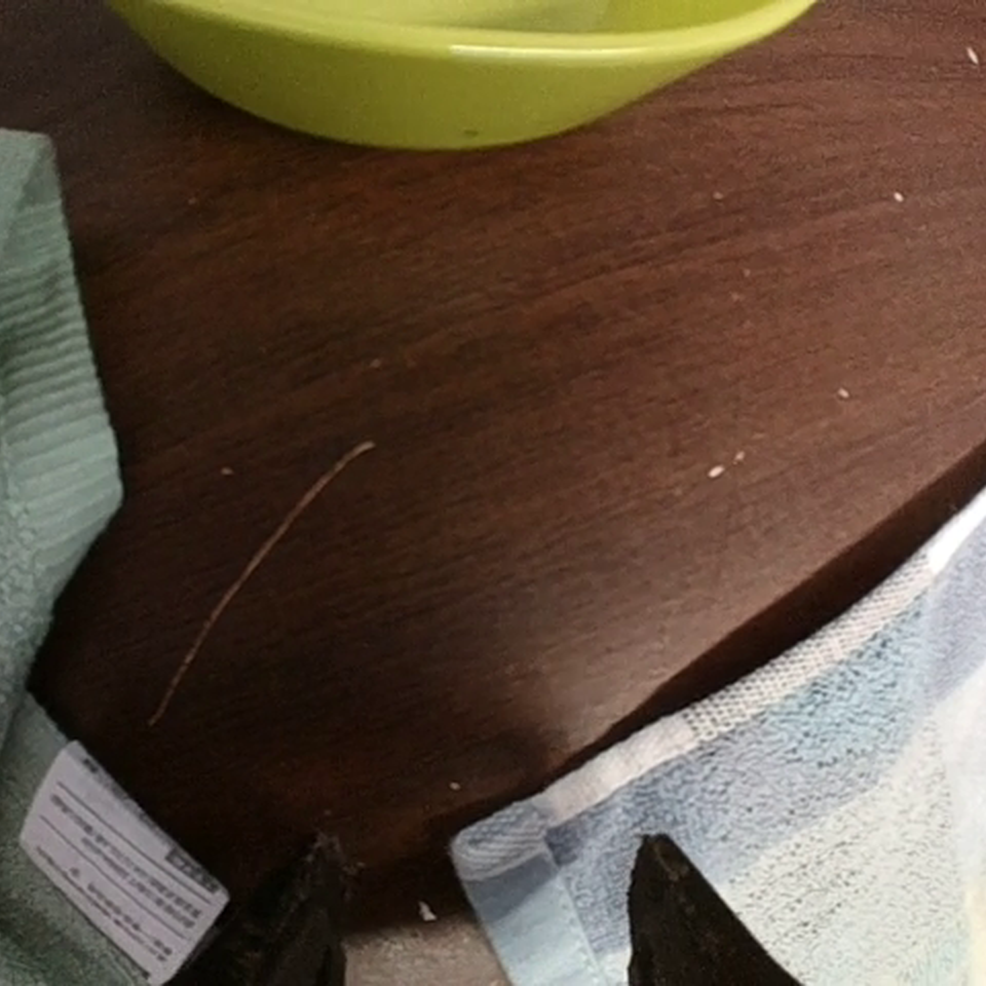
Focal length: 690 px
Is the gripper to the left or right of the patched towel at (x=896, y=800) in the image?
left
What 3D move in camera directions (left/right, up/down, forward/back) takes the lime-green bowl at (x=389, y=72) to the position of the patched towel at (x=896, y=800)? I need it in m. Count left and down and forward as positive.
(-0.097, +0.102, +0.063)
